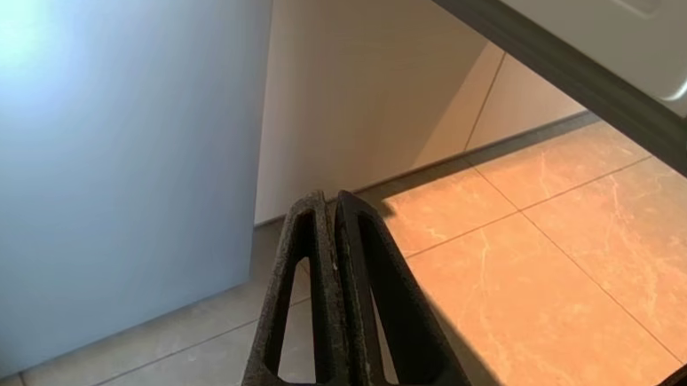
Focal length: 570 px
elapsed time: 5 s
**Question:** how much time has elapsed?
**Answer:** 5 seconds

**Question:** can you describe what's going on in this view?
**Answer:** a dark gripper with its fingers together is pointing out over a tiled floor. there's a smooth bluish-grey panel on the left and pale panels behind, with part of a white and grey object in the top right corner. warm light falls on the tiles on the right.

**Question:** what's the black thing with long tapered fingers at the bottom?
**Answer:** the gripper

**Question:** Estimate how far from the lens the tiled floor located at (557, 261) is.
**Answer:** Its depth is about 1.31 m.

**Question:** Need depth of the surface at (573, 131) from the camera.
**Answer:** The camera is 1.66 m from the surface at (573, 131).

**Question:** What's the distance from my viewpoint to the surface at (114, 278)?
**Answer:** Looks like 0.89 m.

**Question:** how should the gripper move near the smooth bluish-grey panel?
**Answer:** go slowly and keep the fingertips from scraping its flat surface.

